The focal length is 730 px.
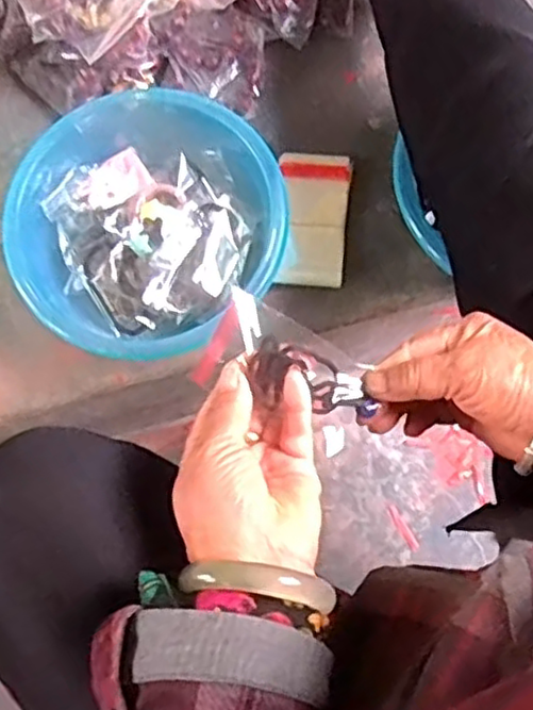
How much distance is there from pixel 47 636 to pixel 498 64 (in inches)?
17.72

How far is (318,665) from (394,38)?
45.2 centimetres

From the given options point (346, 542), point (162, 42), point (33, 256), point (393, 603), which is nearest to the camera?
point (393, 603)

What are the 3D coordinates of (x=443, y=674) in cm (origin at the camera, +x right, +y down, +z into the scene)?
(7.0, 12.7, 28.2)

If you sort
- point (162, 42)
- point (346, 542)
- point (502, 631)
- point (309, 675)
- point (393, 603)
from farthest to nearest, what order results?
1. point (346, 542)
2. point (162, 42)
3. point (393, 603)
4. point (309, 675)
5. point (502, 631)

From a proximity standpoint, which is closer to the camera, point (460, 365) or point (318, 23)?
point (460, 365)

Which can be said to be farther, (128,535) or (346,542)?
(346,542)

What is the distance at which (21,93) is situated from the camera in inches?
28.47

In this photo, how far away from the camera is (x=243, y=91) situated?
679 millimetres

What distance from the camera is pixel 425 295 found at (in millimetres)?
635

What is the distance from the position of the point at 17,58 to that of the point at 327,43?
0.292 m

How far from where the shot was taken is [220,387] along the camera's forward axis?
0.404 meters

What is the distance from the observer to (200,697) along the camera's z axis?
0.978 ft

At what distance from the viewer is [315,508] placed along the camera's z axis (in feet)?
1.235

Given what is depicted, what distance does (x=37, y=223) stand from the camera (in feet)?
2.041

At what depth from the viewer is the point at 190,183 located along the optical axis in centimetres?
62.5

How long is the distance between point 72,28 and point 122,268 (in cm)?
22.0

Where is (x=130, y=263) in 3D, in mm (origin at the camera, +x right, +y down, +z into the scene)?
(-111, -75, 615)

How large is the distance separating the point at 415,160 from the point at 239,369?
24.8 centimetres

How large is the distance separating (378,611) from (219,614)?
9.4 centimetres

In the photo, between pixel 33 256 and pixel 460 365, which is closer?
pixel 460 365

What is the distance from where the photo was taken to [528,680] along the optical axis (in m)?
0.215

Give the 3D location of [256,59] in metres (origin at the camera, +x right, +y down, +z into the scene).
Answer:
(-0.008, -0.272, 0.682)
